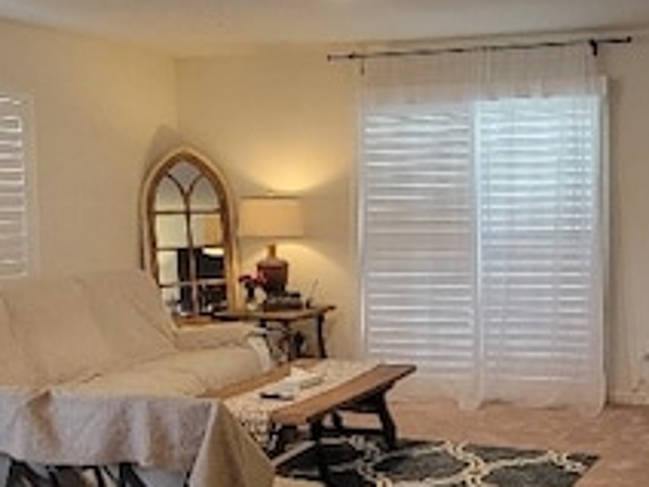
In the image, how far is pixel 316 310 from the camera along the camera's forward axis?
21.3ft

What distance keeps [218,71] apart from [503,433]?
3.37 meters

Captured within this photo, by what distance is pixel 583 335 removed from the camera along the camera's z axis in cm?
596

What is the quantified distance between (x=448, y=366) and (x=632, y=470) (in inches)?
77.7

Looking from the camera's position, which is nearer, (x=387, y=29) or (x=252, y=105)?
(x=387, y=29)

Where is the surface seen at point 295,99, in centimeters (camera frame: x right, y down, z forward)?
(-17, -102, 692)

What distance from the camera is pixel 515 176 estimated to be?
6133 mm

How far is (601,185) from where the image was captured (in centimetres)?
589

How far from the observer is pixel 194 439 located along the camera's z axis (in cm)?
269

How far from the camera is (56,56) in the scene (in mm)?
6172

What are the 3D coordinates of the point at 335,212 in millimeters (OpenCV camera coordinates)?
(104, -216, 6866)

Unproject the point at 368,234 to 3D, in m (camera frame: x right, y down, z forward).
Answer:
(0.33, -0.06, 6.66)

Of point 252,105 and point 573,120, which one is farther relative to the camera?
point 252,105

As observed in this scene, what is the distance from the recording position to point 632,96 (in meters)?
5.89

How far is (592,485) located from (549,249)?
199cm

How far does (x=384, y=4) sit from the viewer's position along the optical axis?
16.8 feet

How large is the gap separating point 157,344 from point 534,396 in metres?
2.38

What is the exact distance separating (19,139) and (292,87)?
1884mm

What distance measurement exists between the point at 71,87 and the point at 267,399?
9.39 ft

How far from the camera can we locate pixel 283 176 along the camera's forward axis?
7027mm
